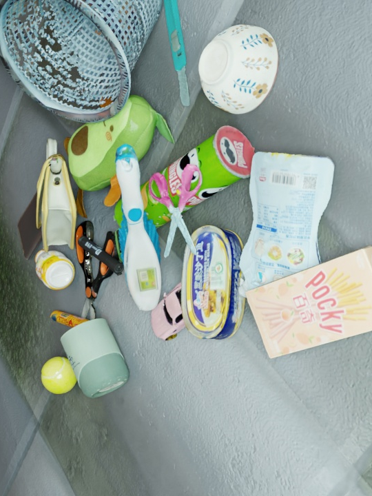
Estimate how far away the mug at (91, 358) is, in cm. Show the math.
Edges: (81, 323), (109, 393)
Real span across the view ~ 12.3 cm
Span in the image = sqrt((109 - 81)**2 + (393 - 323)**2) = 75 px
Focal length ~ 630 px
Depth = focal length * real span / span in the image = 630 * 12.3 / 75 = 103.3 cm
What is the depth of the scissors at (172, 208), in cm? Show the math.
Edges: (188, 164), (195, 254)
Real span across the view ~ 11.9 cm
Span in the image = sqrt((195 - 188)**2 + (254 - 164)**2) = 90 px
Depth = focal length * real span / span in the image = 630 * 11.9 / 90 = 83.3 cm
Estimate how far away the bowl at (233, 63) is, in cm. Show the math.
Edges: (238, 24), (238, 114)
Real span across the view ~ 11.7 cm
Span in the image = 114 - 24 = 90 px
Depth = focal length * real span / span in the image = 630 * 11.7 / 90 = 81.9 cm
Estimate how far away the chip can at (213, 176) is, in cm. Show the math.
Edges: (113, 215), (253, 148)
Real span across the view ~ 21.8 cm
Span in the image = sqrt((253 - 113)**2 + (215 - 148)**2) = 155 px
Depth = focal length * real span / span in the image = 630 * 21.8 / 155 = 88.6 cm
